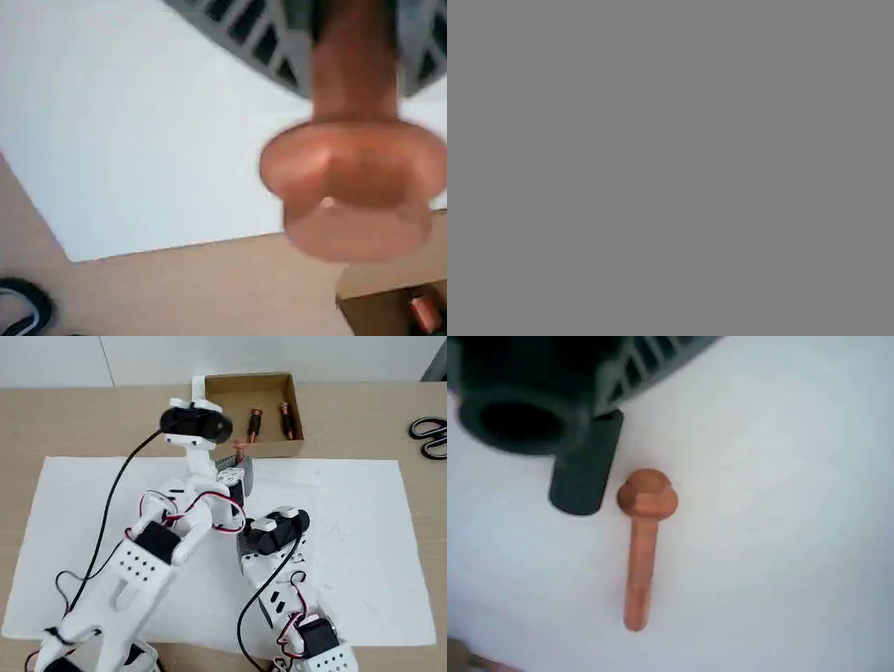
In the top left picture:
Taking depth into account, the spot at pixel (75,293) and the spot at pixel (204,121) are 133 mm apart.
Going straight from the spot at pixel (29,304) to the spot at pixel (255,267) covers 148 mm.
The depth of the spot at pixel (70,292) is 265 mm.
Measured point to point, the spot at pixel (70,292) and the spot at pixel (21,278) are 29 mm apart.
